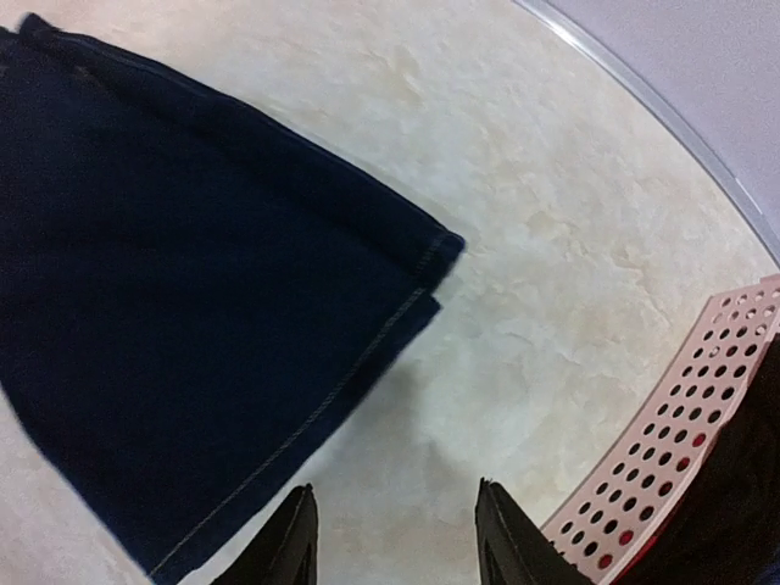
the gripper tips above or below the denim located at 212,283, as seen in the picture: Below.
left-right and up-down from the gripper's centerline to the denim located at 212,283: 9.8 centimetres to the left, 0.2 centimetres up.
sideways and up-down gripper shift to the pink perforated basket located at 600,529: 10.4 centimetres to the right, 9.3 centimetres down.
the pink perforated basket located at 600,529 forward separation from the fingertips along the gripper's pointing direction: 3.9 centimetres.
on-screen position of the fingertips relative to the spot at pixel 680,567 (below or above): Above.
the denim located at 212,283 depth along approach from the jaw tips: 13.3 centimetres.
